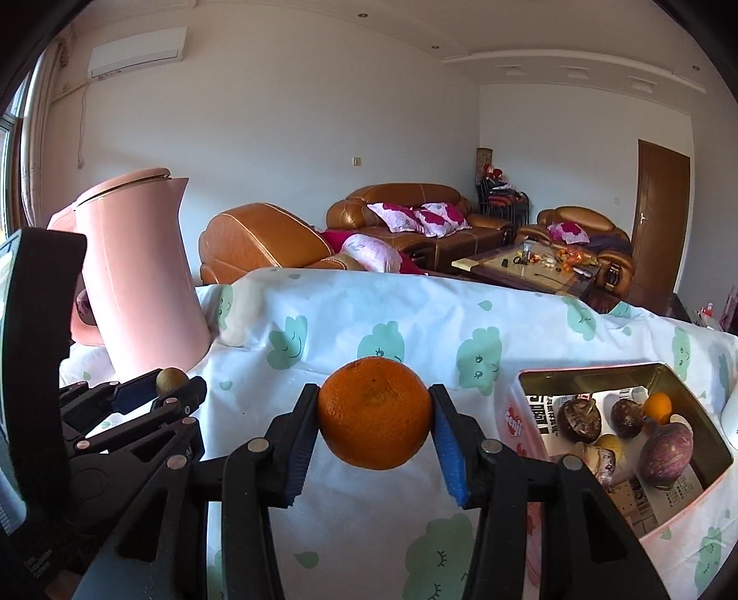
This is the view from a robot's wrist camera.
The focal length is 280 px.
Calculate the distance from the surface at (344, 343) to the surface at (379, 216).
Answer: Looks like 88.8 in.
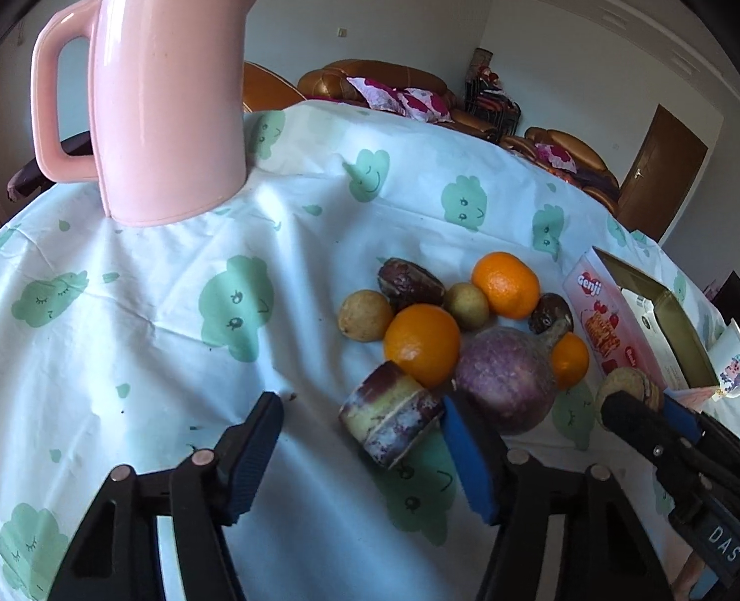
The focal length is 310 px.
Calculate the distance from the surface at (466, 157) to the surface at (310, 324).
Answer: Looks like 9.1 in.
